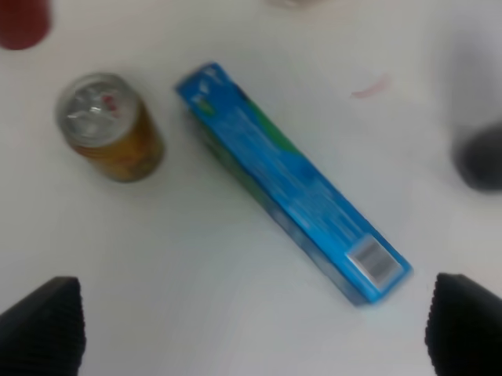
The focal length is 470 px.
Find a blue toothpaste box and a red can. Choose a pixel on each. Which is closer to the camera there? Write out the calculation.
Blue toothpaste box: at (290, 180), depth ≈ 36.6 cm
Red can: at (23, 19), depth ≈ 43.2 cm
Depths: 36.6 < 43.2
Closer to the camera: blue toothpaste box
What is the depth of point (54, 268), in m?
0.404
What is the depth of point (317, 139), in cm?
43.6
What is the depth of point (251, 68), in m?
0.457
